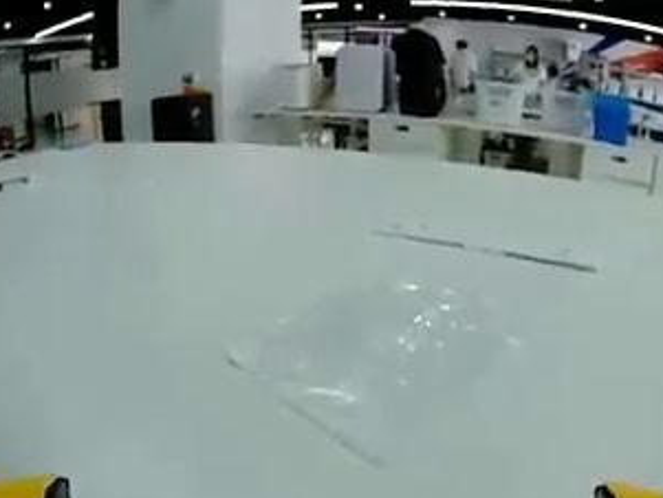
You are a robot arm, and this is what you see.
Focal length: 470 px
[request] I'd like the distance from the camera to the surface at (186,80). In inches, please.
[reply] 105.4
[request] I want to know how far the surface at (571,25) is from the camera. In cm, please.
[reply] 546.0
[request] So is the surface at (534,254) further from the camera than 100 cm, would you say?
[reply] no
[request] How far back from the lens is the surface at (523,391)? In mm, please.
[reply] 305
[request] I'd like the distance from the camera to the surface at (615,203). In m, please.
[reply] 0.840
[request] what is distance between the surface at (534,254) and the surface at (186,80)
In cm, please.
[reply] 264.4
